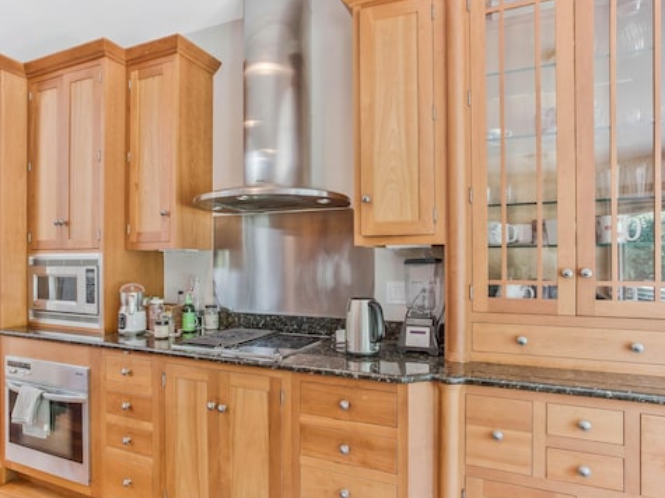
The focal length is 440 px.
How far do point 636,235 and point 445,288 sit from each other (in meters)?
0.69

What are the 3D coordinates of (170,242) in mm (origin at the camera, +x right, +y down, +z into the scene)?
(-906, -33, 2405)

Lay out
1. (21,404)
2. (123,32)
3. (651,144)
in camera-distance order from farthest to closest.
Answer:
(123,32), (21,404), (651,144)

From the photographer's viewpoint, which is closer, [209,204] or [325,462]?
[325,462]

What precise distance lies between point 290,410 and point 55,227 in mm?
1888

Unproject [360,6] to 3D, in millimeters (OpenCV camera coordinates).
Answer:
(120, -1078, 2009)

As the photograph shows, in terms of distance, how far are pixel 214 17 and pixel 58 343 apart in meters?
2.12

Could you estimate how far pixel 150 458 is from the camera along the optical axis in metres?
2.03

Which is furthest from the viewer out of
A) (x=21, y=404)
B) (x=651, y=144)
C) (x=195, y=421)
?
(x=21, y=404)

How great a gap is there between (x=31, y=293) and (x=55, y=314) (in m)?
0.27

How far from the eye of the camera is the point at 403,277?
2.27 m

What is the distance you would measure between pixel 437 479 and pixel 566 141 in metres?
1.36

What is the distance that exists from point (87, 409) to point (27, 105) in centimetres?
191

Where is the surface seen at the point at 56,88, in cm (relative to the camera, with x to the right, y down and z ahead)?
(-166, -96, 261)

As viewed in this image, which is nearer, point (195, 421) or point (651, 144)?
point (651, 144)

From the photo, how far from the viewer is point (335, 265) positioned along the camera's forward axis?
242 centimetres

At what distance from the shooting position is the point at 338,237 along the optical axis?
2421 mm

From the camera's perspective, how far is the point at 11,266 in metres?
2.59

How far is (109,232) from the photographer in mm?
2454

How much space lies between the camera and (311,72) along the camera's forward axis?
2516mm

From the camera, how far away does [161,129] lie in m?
2.47

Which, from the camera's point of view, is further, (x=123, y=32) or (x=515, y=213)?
(x=123, y=32)

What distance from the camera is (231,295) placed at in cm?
265
